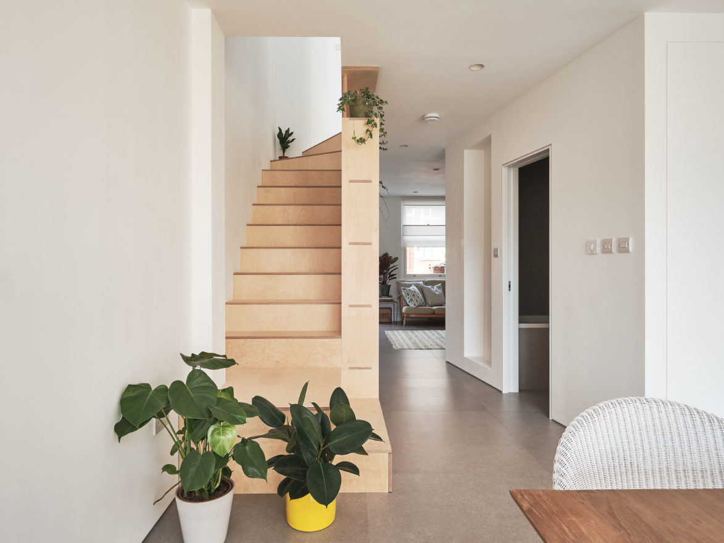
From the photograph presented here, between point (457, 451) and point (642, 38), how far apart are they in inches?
98.1

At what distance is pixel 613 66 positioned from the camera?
109 inches

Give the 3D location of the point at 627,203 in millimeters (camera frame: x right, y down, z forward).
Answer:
(1465, -374, 2641)

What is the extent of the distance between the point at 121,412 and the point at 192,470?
12.5 inches

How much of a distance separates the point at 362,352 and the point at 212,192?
126cm

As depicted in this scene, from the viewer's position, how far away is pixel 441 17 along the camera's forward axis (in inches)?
101

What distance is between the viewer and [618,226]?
107 inches

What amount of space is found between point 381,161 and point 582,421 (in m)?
5.33

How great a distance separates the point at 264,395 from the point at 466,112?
306 cm

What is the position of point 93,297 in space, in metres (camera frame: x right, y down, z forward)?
(-0.83, 0.08, 1.43)

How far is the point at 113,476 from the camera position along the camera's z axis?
5.10 feet

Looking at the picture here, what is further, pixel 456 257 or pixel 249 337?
pixel 456 257

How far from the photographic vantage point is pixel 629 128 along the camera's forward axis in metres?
2.63

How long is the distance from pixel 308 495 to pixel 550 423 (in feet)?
6.93

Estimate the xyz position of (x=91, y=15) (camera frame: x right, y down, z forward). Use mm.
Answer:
(-830, -787, 1416)

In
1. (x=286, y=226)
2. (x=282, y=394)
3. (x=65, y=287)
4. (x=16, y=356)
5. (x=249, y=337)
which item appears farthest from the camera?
(x=286, y=226)

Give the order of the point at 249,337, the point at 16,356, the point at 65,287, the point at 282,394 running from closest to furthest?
the point at 16,356, the point at 65,287, the point at 282,394, the point at 249,337

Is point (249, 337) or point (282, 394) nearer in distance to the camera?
point (282, 394)

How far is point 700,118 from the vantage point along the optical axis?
2.52 meters

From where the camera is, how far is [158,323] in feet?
6.44

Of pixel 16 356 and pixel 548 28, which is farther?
pixel 548 28

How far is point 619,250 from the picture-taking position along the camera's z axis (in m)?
2.69

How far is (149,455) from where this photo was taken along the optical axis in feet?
6.07
